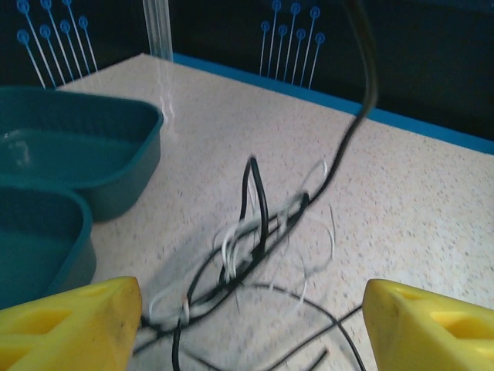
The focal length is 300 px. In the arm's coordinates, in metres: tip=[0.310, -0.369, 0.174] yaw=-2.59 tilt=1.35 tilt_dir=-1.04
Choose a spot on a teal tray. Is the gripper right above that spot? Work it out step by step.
Teal tray: pixel (91, 144)
Spot straight below the gripper: below the picture
Error right in the picture ≈ -0.206 m
Error up in the picture ≈ 0.291 m
Picture right, in the arm's axes = (cos(yaw), sin(yaw)) = (cos(-2.59), sin(-2.59)) = (-0.852, -0.524)
Picture up, in the arm's axes = (-sin(yaw), cos(yaw)) = (0.524, -0.852)
Move = error right × picture right + error up × picture up = -0.206 × (-0.852, -0.524) + 0.291 × (0.524, -0.852) = (0.328, -0.140) m
Goal = tip + move = (0.310, -0.369) + (0.328, -0.140) = (0.638, -0.509) m
Length of the move = √(0.328² + (-0.140)²) = 0.357 m
Lined up (within 0.02 m)? 0.357 ≥ 0.02, so no
